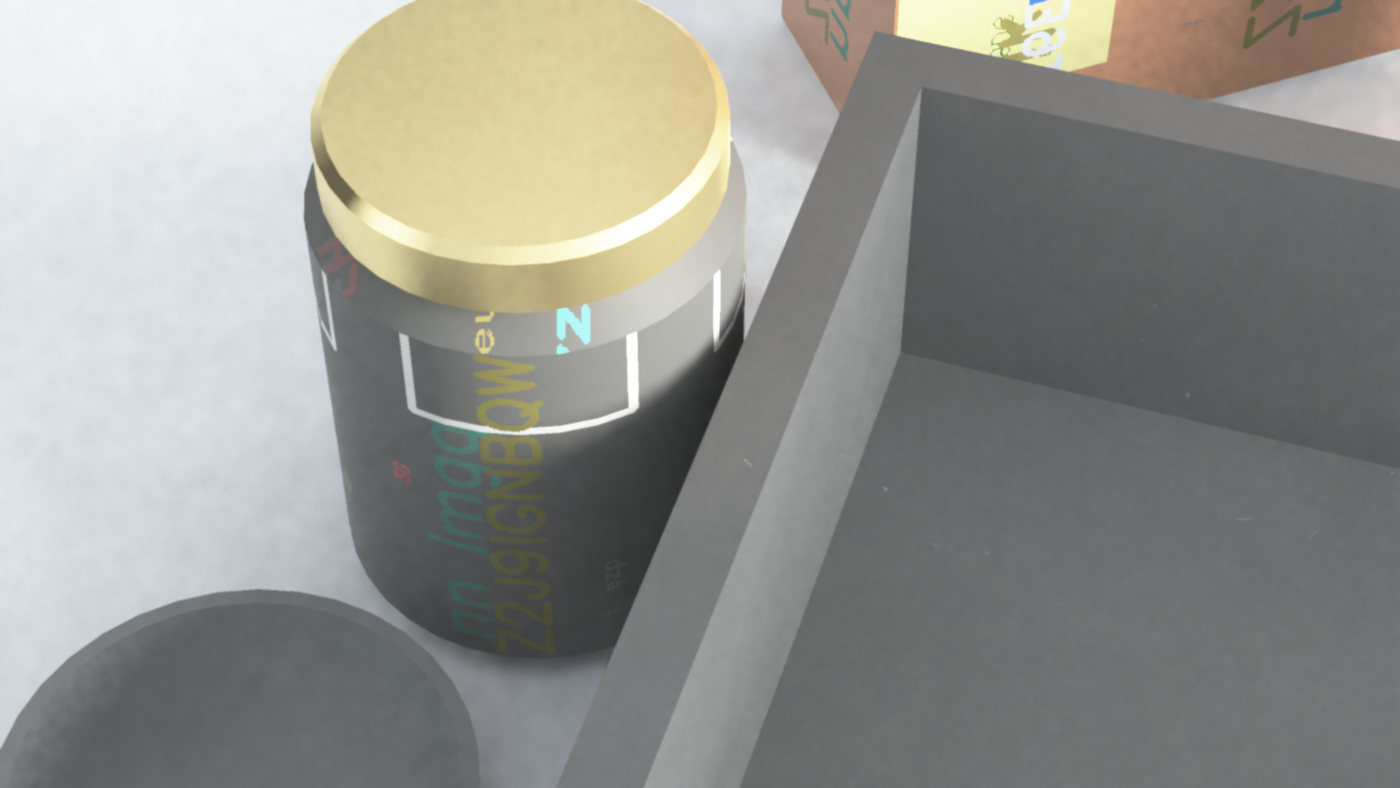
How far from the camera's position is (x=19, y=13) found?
0.64 m

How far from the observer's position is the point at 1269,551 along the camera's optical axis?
1.731ft

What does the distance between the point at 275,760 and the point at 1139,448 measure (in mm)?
178

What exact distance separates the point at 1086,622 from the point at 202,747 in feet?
0.54

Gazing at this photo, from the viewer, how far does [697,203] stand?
0.45 m

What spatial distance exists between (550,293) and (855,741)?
11.1cm

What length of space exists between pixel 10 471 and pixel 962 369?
0.19 metres

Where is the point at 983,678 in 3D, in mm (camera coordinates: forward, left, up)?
(508, -52, -52)

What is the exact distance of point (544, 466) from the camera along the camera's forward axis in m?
0.47

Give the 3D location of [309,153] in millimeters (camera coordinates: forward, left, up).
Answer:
(604, 85, 52)

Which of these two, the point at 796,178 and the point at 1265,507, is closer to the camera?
the point at 1265,507

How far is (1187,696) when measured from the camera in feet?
1.66

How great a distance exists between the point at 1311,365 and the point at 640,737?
7.06 inches

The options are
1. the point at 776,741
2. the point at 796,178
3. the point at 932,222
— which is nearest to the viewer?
the point at 776,741

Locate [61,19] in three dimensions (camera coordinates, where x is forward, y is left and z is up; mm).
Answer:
(633, 145, 85)

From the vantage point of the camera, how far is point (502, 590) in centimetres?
49.3

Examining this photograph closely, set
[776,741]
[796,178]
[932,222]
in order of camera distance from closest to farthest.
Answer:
[776,741] → [932,222] → [796,178]

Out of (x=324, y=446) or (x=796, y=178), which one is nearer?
(x=324, y=446)

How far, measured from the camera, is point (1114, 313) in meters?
0.53

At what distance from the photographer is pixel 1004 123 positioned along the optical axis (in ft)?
1.67

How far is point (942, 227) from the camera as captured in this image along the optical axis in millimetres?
532

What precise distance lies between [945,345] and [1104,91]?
0.234 feet
